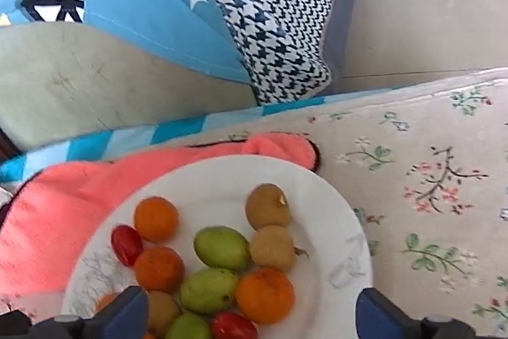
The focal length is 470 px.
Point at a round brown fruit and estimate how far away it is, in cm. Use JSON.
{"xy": [265, 204], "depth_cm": 28.6}
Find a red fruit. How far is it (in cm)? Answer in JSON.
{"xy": [230, 329], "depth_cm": 24.5}
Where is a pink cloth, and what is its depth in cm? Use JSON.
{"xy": [59, 209], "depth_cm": 36.3}
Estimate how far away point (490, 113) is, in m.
0.309
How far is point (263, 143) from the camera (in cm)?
33.9
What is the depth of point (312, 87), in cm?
58.9
